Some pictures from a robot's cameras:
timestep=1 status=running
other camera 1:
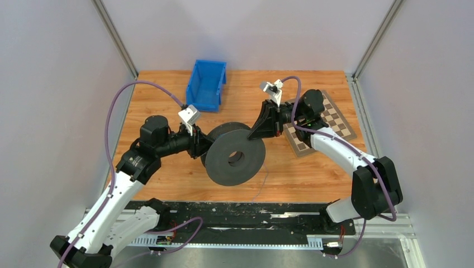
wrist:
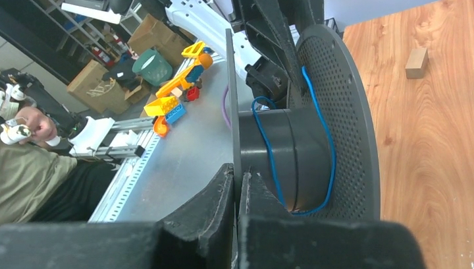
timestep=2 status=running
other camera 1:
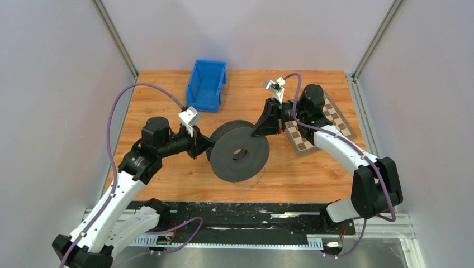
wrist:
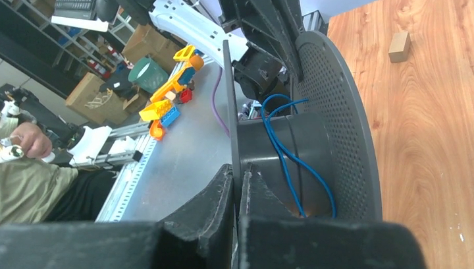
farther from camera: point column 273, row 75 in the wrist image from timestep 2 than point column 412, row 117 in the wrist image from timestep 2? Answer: yes
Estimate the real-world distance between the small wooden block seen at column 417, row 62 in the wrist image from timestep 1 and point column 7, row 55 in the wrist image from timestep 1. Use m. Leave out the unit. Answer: 4.639
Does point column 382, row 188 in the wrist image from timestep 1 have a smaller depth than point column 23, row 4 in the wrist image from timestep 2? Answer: yes
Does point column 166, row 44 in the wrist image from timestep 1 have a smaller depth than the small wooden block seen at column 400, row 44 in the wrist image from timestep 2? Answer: no
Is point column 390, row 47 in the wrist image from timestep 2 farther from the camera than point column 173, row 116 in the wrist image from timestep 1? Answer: no
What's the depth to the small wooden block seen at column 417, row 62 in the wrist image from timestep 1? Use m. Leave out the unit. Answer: 0.472
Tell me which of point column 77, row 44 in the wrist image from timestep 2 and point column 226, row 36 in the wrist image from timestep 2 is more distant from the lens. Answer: point column 77, row 44 in the wrist image from timestep 2
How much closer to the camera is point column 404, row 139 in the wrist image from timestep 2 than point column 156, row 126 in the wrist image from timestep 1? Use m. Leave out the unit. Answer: 0.441
